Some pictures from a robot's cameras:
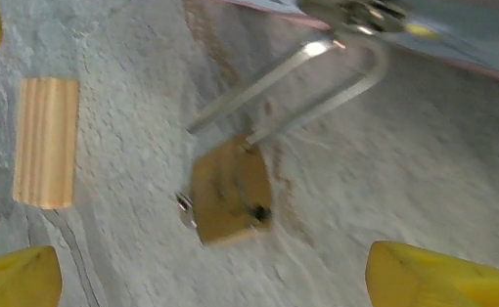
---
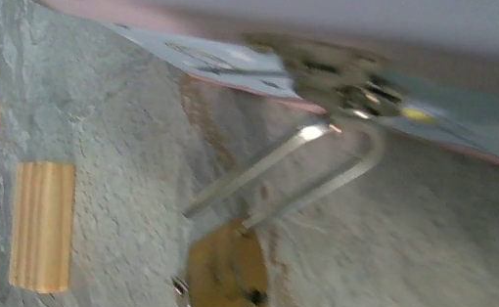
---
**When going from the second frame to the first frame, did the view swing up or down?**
down

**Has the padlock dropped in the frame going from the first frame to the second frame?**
yes

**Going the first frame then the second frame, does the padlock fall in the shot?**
yes

